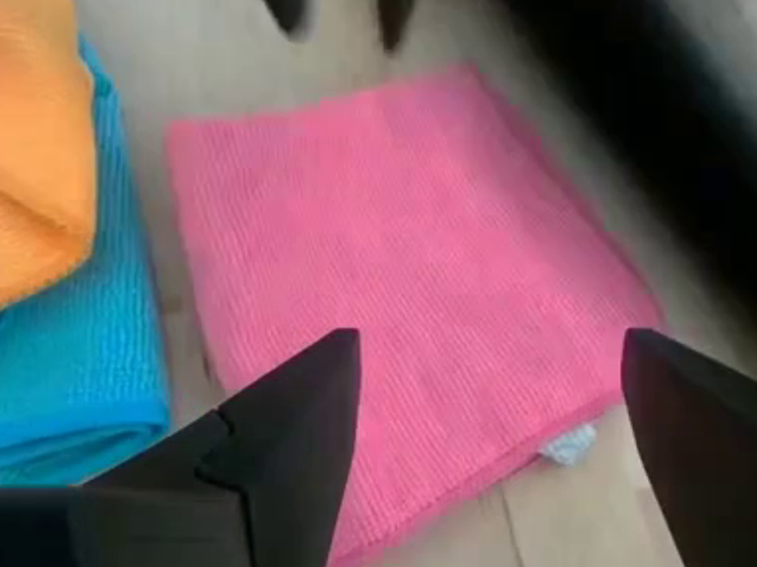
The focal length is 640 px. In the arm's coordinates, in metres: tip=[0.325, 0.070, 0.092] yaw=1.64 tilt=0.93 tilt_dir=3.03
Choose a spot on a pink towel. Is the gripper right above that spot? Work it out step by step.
Pink towel: pixel (388, 279)
Going straight down, the gripper lands at: (388, 477)
Gap right in the image: about -0.003 m
Gap up in the image: about 0.068 m
Image right, in the arm's axes = (cos(yaw), sin(yaw)) = (cos(1.64), sin(1.64)) = (-0.069, 0.998)
Image up, in the arm's axes = (-sin(yaw), cos(yaw)) = (-0.998, -0.069)
Move = gap right * image right + gap up * image up = -0.003 * (-0.069, 0.998) + 0.068 * (-0.998, -0.069) = (-0.068, -0.008) m
Goal = tip + move = (0.325, 0.070) + (-0.068, -0.008) = (0.257, 0.062) m
Distance to move = sqrt((-0.068)^2 + (-0.008)^2) = 0.068 m
Lined up (within 0.02 m)? 0.068 >= 0.02, so no
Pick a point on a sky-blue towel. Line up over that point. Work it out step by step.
Sky-blue towel: pixel (12, 376)
Going straight down, the gripper lands at: (388, 477)
Gap right in the image: about -0.107 m
Gap up in the image: about 0.016 m
Image right, in the arm's axes = (cos(yaw), sin(yaw)) = (cos(1.64), sin(1.64)) = (-0.069, 0.998)
Image up, in the arm's axes = (-sin(yaw), cos(yaw)) = (-0.998, -0.069)
Move = gap right * image right + gap up * image up = -0.107 * (-0.069, 0.998) + 0.016 * (-0.998, -0.069) = (-0.009, -0.108) m
Goal = tip + move = (0.325, 0.070) + (-0.009, -0.108) = (0.316, -0.038) m
Distance to move = sqrt((-0.009)^2 + (-0.108)^2) = 0.108 m
Lined up before moving (within 0.02 m)? 0.108 >= 0.02, so no
